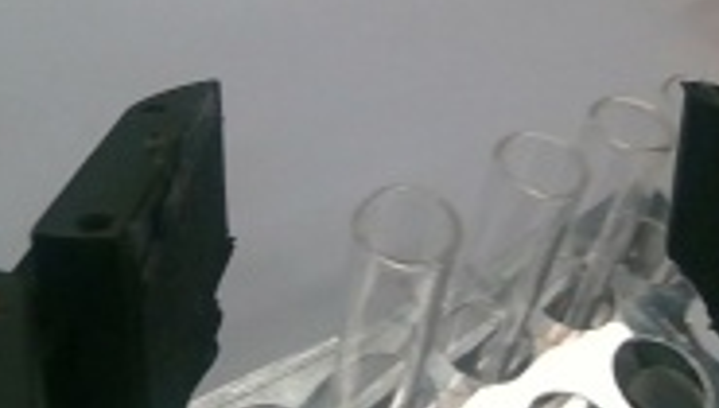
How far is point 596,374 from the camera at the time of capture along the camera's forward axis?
0.157 m

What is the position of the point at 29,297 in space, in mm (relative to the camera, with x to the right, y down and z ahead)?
(-28, 8, 72)

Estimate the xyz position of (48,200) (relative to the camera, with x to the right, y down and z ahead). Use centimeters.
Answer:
(-9.2, -0.1, 25.1)

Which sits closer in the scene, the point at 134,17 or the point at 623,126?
the point at 623,126

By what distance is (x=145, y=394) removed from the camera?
2.99 inches

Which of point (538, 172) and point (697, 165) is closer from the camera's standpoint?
point (697, 165)

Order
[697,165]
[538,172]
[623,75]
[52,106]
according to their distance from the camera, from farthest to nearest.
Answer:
[623,75] → [52,106] → [538,172] → [697,165]

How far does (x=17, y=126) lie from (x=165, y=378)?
8.33 inches

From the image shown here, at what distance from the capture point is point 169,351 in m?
0.081

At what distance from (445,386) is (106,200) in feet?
0.289

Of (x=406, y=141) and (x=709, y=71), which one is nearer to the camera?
(x=406, y=141)

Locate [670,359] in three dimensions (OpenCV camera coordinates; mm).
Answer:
(59, 29, 163)

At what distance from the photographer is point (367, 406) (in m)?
0.143

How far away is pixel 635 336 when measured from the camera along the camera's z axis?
0.164 meters

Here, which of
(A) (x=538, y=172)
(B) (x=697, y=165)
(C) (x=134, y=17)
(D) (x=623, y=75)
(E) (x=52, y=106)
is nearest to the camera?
(B) (x=697, y=165)

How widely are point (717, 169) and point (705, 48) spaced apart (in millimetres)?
291

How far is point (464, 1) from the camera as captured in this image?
0.353 metres

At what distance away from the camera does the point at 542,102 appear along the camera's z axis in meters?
0.318

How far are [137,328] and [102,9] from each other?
26.1 cm

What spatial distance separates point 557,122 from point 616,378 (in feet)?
0.556

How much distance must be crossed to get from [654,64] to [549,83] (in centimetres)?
5.4

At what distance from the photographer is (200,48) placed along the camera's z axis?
30.5 centimetres

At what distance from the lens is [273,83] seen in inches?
11.81
